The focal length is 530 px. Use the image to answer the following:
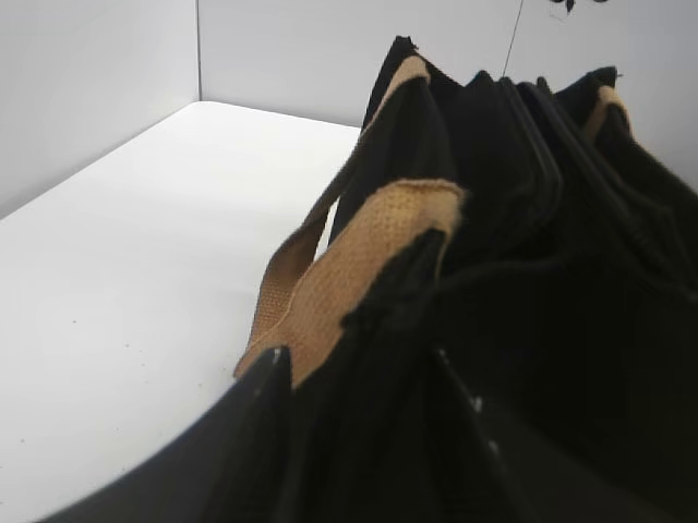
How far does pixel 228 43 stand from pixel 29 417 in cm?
46.0

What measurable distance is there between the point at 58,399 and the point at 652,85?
1.951 ft

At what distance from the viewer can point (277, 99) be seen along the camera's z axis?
609 millimetres

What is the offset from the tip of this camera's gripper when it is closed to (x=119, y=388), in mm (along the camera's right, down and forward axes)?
(-108, 31, 127)

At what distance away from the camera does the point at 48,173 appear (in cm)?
40.6

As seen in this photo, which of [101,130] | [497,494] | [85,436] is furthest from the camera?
[101,130]

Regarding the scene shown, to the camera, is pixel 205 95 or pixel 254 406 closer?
pixel 254 406

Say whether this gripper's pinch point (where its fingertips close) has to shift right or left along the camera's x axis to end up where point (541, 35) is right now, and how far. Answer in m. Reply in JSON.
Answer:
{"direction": "right", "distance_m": 0.192}

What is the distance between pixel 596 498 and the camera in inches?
2.65

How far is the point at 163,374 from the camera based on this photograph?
0.839 ft

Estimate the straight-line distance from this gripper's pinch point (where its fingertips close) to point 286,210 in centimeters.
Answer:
29.8

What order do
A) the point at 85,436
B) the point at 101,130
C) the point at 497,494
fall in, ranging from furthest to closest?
the point at 101,130 > the point at 85,436 > the point at 497,494

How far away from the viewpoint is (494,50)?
0.56m

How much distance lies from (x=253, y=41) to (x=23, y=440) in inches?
18.47

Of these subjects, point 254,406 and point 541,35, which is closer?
point 254,406

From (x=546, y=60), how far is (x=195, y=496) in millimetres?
585

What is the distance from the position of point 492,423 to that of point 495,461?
0.037 feet

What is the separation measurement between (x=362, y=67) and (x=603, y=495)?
55.2cm

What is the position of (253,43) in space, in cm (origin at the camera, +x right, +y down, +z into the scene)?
(-10.3, -21.6, 58.1)

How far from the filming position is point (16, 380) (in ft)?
0.81

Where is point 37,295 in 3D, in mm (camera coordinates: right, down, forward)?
(-173, 29, 300)

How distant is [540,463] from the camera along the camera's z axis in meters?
0.08

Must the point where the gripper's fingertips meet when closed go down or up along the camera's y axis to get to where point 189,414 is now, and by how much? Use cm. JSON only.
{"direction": "down", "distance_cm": 4.0}

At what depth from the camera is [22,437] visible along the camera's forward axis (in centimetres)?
22.1

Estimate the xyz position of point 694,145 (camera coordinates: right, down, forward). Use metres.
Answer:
(0.371, -0.106, 0.581)

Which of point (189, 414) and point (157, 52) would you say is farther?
point (157, 52)

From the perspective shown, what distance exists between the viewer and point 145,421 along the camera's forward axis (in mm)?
232
